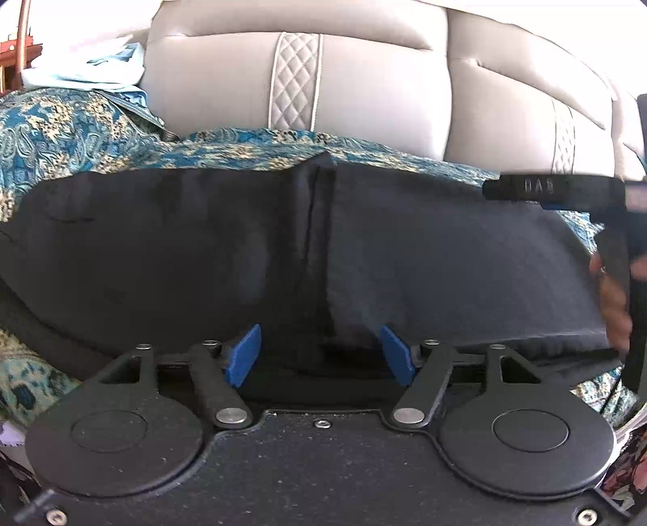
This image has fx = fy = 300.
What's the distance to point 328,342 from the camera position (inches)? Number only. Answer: 6.8
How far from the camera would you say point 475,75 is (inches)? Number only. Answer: 20.9
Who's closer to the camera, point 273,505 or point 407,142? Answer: point 273,505
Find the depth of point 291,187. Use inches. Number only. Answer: 10.4
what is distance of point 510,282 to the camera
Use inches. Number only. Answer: 8.8
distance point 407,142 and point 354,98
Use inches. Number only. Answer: 5.5
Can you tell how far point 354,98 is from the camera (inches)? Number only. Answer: 20.5
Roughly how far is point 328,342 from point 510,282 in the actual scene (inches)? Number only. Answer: 6.6
